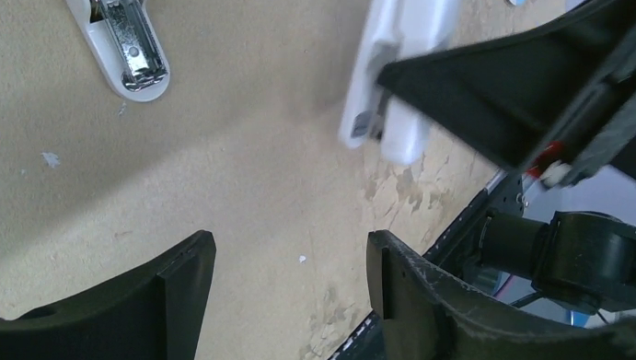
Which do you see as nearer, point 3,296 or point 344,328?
point 3,296

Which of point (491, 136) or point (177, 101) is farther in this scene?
point (177, 101)

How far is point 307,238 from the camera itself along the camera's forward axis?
0.279m

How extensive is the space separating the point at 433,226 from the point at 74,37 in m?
0.334

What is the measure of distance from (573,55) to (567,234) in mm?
261

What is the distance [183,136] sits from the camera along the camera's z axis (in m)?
0.205

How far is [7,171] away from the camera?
15.7 cm

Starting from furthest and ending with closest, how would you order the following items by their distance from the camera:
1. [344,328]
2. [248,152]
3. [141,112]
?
[344,328], [248,152], [141,112]

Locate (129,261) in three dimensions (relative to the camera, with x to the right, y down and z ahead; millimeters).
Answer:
(-94, 41, 197)

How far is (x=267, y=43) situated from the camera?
0.749 ft

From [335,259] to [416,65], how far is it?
0.167 m

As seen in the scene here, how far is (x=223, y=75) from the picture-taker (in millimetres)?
213

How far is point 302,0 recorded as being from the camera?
0.788ft

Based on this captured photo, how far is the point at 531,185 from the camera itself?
0.536m

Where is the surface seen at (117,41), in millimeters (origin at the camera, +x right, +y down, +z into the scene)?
(-82, -57, 160)

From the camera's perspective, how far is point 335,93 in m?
0.272

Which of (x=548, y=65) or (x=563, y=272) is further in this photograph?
(x=563, y=272)

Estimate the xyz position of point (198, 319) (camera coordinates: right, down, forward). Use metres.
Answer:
(-0.038, 0.044, 0.127)

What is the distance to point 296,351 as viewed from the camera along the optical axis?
0.291 metres

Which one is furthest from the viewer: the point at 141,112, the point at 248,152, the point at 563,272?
the point at 563,272

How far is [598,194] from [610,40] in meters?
0.594

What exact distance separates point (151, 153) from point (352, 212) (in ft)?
0.527

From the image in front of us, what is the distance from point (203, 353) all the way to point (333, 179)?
5.50 inches
